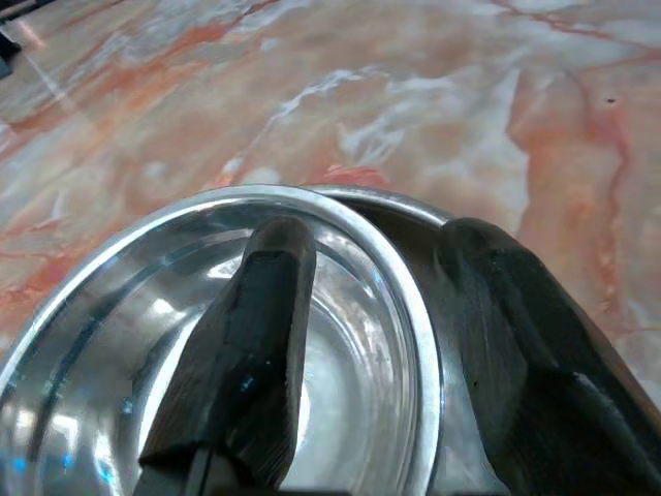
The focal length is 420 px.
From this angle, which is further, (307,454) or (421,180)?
(421,180)

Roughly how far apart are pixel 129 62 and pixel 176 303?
318 mm

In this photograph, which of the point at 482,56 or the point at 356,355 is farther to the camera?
the point at 482,56

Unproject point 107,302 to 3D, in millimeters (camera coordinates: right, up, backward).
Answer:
(-82, -23, -155)

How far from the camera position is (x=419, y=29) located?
0.925 feet

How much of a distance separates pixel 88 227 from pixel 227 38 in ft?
0.670

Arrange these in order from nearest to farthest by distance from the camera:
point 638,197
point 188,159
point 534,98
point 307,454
1. point 307,454
2. point 638,197
3. point 534,98
4. point 188,159

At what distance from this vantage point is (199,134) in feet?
0.918

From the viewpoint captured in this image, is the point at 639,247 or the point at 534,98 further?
the point at 534,98

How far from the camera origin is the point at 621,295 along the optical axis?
14.6cm

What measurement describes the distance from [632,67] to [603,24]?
44 mm

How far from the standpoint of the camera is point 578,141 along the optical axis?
0.629ft

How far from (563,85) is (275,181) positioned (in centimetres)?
16.1

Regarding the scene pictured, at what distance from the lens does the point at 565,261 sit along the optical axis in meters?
0.158

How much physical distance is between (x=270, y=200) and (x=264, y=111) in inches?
5.83

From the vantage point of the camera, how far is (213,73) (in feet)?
1.069

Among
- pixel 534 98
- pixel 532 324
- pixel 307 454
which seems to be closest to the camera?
pixel 532 324

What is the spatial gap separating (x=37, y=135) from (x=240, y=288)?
0.379 metres

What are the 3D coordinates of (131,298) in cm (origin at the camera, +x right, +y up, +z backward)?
(-7.5, -2.2, -16.0)

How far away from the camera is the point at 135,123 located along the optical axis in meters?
0.315

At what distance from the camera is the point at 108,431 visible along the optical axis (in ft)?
0.480

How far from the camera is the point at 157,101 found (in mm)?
325

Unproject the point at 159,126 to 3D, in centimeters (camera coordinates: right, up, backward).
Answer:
(-12.2, 8.3, -30.2)
